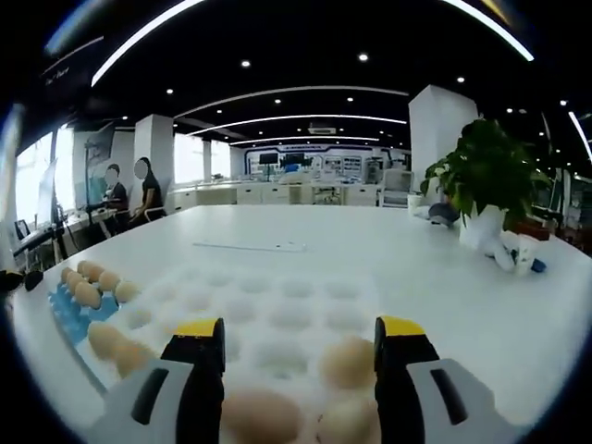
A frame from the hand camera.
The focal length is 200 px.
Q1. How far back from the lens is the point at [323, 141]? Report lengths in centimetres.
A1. It's roughly 561.0 centimetres from the lens.

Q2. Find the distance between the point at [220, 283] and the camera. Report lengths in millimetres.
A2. Its depth is about 233 millimetres.

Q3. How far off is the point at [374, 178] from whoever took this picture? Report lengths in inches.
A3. Roughly 125.3 inches from the viewpoint.

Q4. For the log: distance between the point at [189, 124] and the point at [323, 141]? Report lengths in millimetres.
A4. Roughly 4240 millimetres in a straight line.

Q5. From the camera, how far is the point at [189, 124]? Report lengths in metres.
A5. About 4.637 metres.

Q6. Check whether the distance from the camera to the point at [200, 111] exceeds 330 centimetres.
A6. yes

